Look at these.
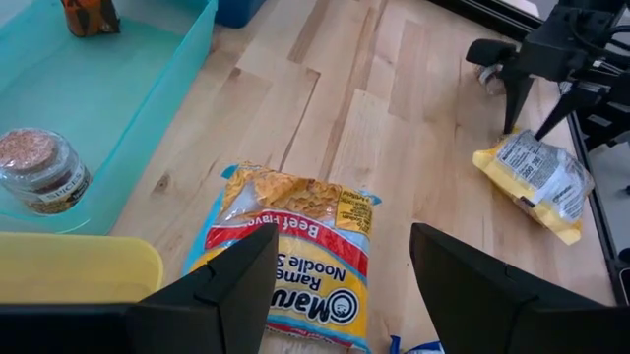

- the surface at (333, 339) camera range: 20.6 centimeters.
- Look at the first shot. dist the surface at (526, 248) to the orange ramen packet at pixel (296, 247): 25.7 centimeters.
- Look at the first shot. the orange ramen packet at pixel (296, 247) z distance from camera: 20.5 centimeters.
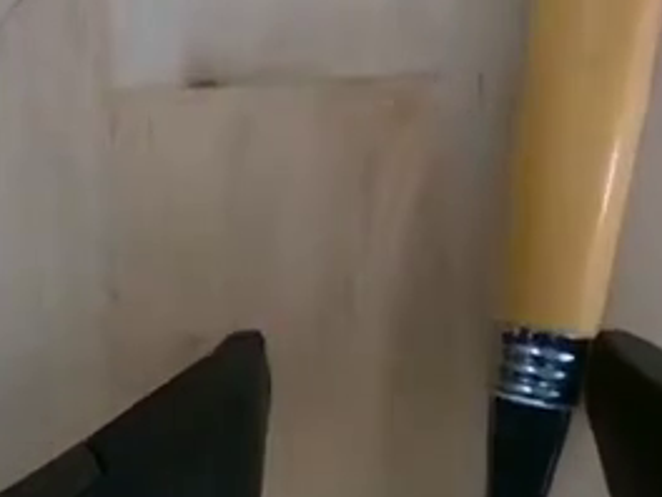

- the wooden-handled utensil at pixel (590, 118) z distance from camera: 9.2 centimeters.
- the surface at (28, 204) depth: 10.1 centimeters.
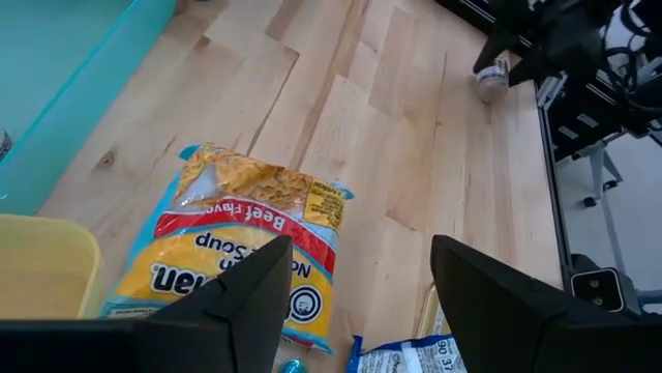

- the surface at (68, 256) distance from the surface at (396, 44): 41.5 centimeters.
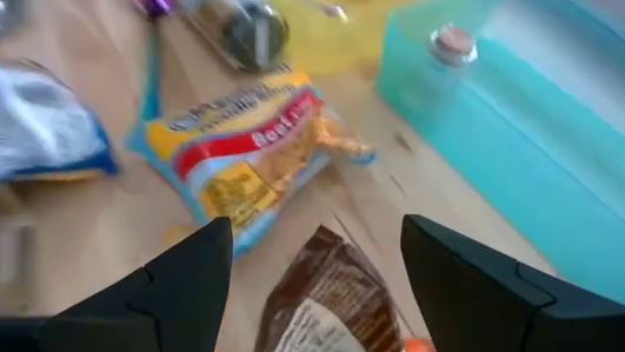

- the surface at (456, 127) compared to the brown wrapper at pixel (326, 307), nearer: The brown wrapper at pixel (326, 307).
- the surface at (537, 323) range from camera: 6.4 centimeters.
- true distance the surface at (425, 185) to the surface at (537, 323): 23.0 centimeters.
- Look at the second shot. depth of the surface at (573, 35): 9.3 centimeters.
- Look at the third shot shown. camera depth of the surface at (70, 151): 21.3 centimeters.
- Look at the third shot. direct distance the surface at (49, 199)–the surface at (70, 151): 3.2 centimeters.
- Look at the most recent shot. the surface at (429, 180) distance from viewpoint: 29.2 centimeters.
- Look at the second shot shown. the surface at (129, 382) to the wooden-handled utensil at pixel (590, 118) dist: 6.3 centimeters.
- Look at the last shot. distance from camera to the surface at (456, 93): 26.4 centimeters.
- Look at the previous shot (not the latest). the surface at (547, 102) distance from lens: 53.6 centimeters.
